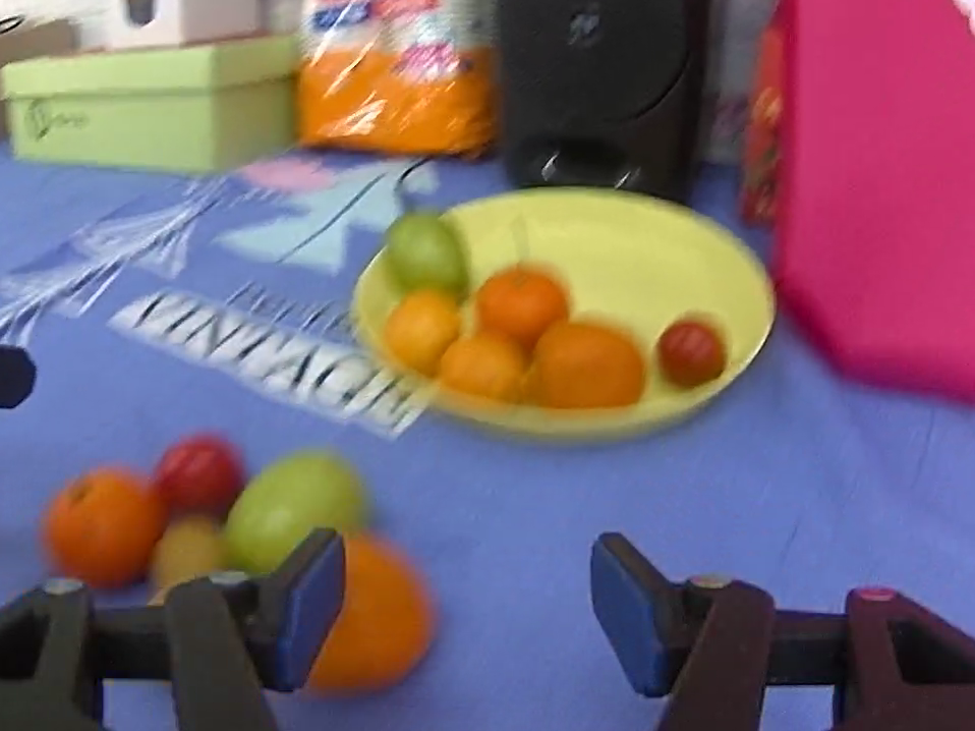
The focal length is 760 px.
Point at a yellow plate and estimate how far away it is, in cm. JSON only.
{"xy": [731, 289], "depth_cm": 32.8}
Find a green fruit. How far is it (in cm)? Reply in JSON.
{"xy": [425, 250], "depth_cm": 33.7}
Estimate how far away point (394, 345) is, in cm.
30.1
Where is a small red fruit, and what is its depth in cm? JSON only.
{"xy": [692, 349], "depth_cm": 27.8}
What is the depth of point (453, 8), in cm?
47.4
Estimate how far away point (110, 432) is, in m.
0.278
